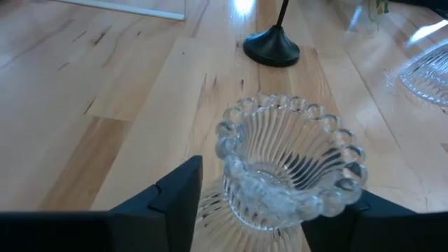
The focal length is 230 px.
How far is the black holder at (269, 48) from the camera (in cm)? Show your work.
Physical size ≈ 5.0 cm
Opposite edges: (268, 28), (298, 58)
Size in the image = √((298 - 268)² + (58 - 28)²) = 42 px
Distance = focal length × physical size / size in the image = 230 × 5.0 / 42 = 27.4 cm
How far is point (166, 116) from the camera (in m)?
0.189
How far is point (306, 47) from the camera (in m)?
0.308
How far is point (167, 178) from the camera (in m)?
0.080
